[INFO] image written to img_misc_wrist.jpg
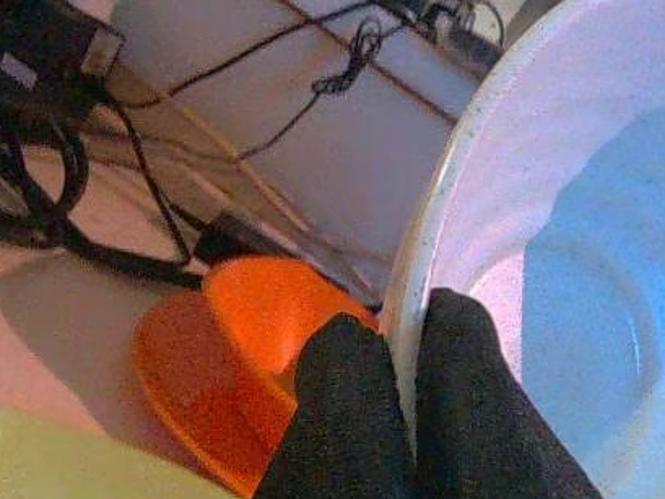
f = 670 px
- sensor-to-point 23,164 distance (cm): 42.3
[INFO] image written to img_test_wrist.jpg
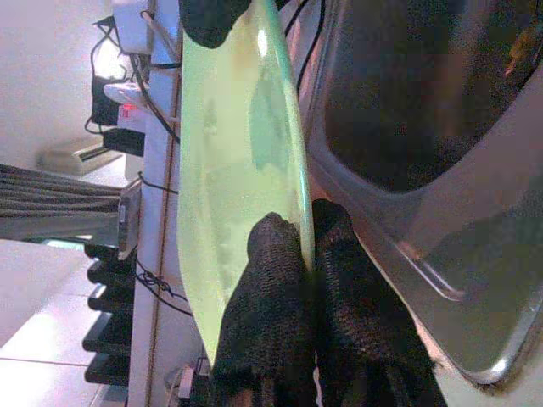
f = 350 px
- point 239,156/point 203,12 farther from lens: point 239,156
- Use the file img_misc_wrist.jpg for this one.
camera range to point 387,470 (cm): 6.4
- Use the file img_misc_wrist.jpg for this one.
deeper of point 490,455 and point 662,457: point 662,457
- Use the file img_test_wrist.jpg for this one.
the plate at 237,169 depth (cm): 18.1
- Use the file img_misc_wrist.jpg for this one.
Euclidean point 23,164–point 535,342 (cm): 37.2
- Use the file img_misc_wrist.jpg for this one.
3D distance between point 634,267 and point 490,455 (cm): 12.0
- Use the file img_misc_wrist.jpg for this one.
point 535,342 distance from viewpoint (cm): 15.5
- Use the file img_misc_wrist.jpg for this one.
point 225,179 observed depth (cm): 57.8
